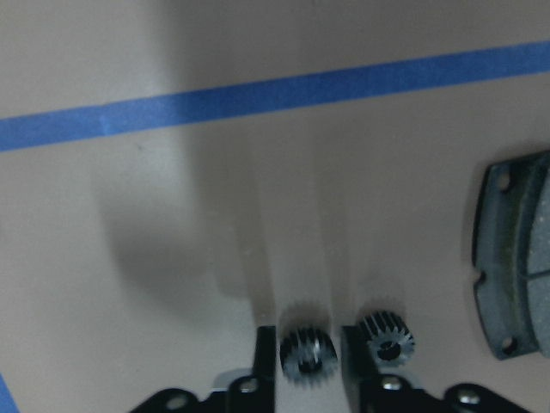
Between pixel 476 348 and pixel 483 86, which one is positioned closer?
pixel 483 86

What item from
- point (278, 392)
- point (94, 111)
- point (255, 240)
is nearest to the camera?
point (94, 111)

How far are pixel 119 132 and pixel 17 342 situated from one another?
0.094 meters

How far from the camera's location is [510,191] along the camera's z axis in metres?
0.145

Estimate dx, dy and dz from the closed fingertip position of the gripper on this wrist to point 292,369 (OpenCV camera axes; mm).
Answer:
(-6, 5, -6)

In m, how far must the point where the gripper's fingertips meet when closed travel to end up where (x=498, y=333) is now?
0.080

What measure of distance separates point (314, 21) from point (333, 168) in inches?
1.88

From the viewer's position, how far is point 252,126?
132 mm

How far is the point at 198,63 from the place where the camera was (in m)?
0.124

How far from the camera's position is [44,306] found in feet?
0.487

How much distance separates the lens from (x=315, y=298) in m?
0.158

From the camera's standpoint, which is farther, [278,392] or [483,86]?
[278,392]

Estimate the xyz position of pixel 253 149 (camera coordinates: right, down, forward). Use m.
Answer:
(-0.008, -0.020, 0.135)

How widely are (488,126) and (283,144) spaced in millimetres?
73

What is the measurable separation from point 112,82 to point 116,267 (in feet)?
0.213

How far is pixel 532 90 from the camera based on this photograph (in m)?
0.137

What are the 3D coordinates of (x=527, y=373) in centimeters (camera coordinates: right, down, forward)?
(11.5, 7.6, 18.2)

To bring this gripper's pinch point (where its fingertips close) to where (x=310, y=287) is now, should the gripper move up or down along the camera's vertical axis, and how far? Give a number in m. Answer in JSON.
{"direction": "up", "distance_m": 0.026}

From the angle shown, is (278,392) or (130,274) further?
(278,392)

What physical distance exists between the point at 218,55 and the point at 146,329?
10.6 centimetres

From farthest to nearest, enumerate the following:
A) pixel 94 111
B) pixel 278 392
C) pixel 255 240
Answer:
pixel 278 392
pixel 255 240
pixel 94 111

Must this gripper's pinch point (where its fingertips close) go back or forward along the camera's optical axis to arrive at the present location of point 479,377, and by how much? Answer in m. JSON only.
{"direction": "forward", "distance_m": 0.020}

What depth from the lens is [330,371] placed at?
0.510 ft

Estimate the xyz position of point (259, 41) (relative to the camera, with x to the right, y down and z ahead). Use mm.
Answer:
(-5, -52, 124)

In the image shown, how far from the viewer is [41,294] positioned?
147 mm

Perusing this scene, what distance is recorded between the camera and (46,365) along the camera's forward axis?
0.158m

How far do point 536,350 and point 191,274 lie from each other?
0.489 feet
